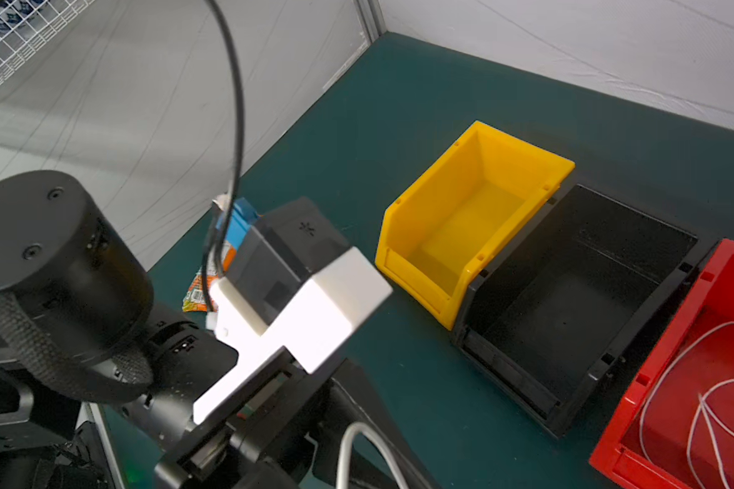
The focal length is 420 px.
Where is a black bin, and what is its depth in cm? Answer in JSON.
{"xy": [577, 283], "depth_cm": 42.0}
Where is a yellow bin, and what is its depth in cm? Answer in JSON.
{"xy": [461, 212], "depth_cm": 50.6}
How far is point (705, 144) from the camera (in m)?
0.454
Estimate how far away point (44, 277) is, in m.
0.158
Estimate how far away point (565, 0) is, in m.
0.516
